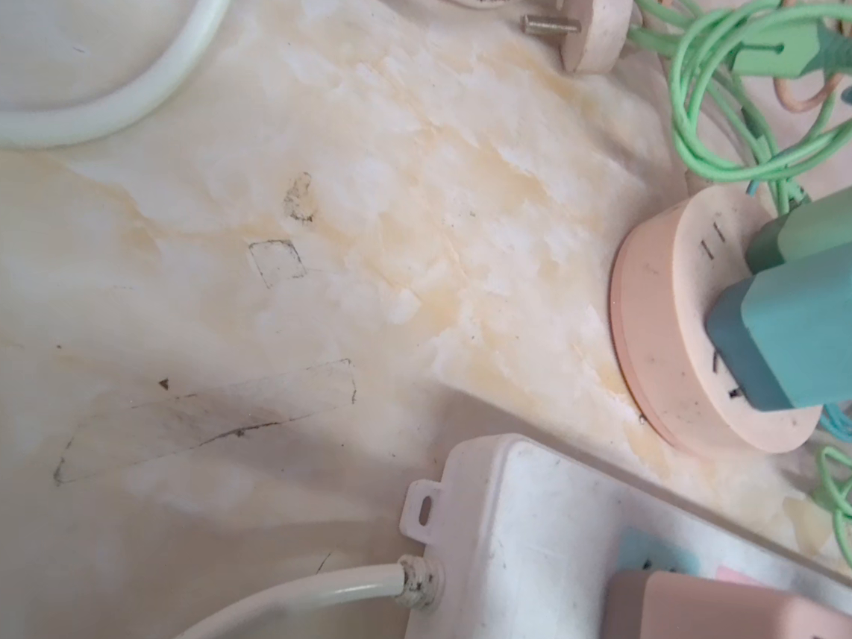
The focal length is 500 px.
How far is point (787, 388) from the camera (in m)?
0.167
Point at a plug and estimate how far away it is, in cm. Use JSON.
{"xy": [591, 15], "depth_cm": 17.8}
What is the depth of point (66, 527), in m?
0.104
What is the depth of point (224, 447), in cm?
12.1
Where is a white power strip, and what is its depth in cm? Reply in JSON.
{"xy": [527, 528], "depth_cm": 12.3}
